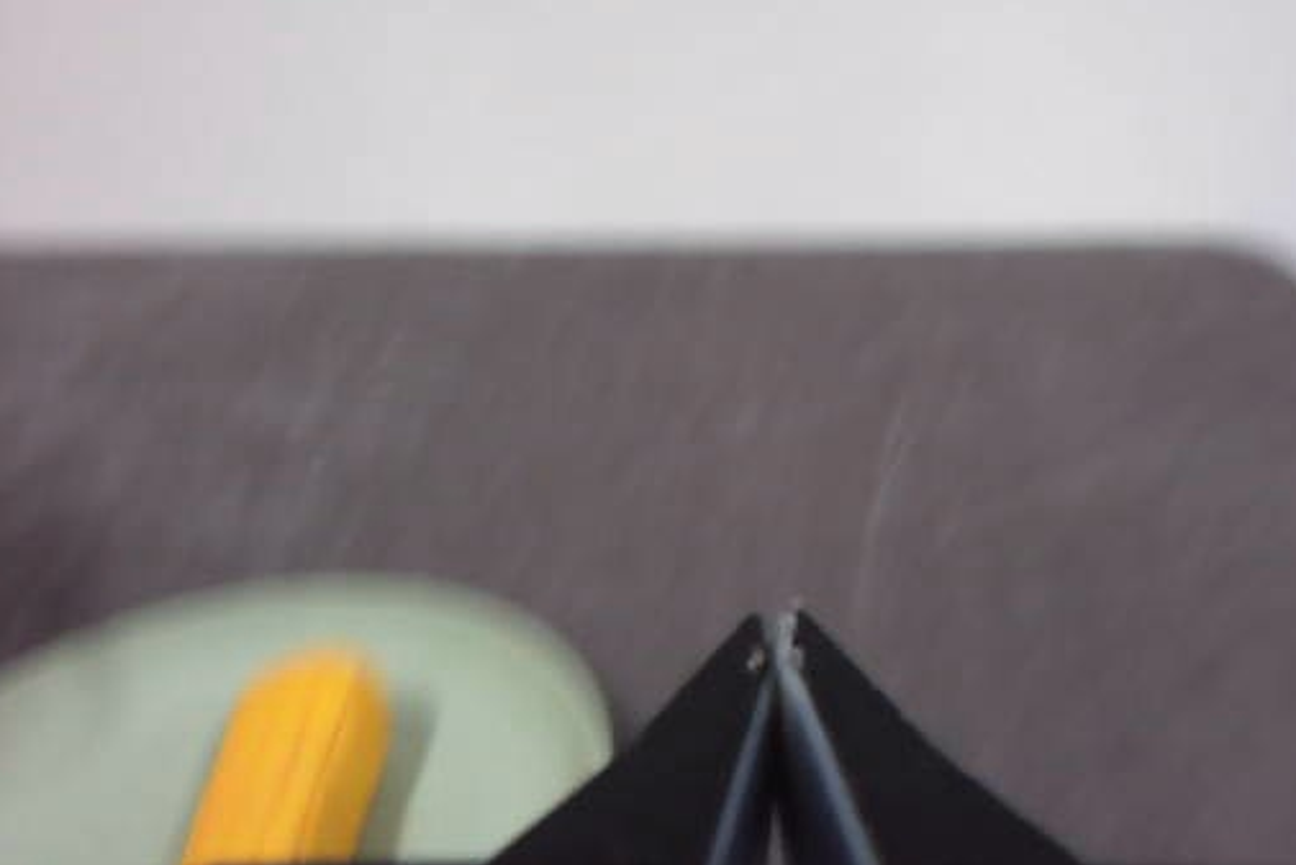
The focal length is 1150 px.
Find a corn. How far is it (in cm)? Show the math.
Location: (298, 766)
Opposite edges: (218, 749), (372, 799)
Size in pixels = sqrt((372 - 218)**2 + (799 - 749)**2) = 162 px
Real size ~ 4.1 cm
Distance = focal length * real size / size in pixels = 1150 * 4.1 / 162 = 29.1 cm
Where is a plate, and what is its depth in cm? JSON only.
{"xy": [488, 694], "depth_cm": 36.5}
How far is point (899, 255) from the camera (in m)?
0.79
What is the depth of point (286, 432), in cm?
54.8
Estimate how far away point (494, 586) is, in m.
0.44
